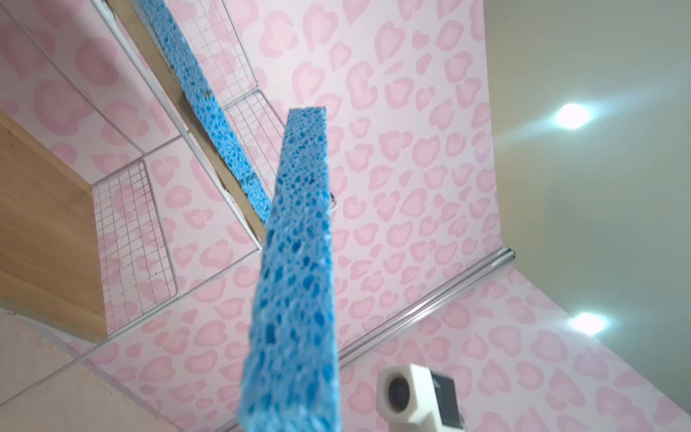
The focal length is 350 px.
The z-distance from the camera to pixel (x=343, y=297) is 0.88 m.
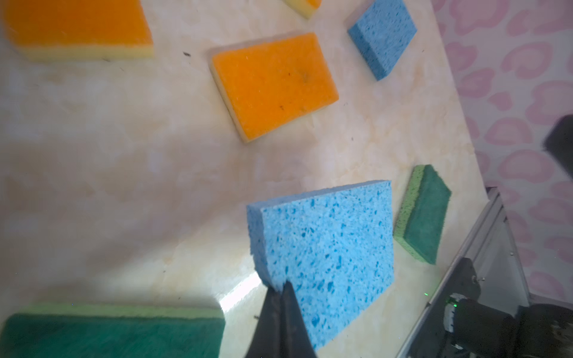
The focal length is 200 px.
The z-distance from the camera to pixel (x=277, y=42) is 0.18 m.
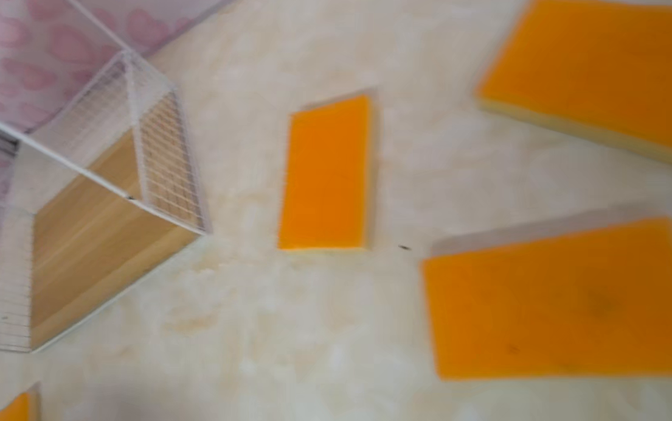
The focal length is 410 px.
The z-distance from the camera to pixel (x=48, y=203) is 0.50 m.
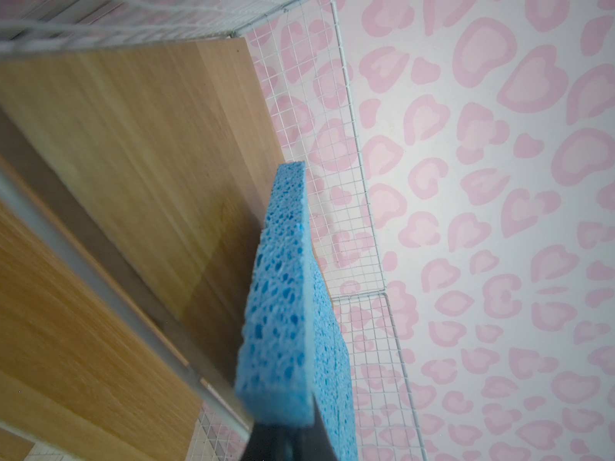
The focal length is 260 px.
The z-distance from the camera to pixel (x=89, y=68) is 0.06 m.
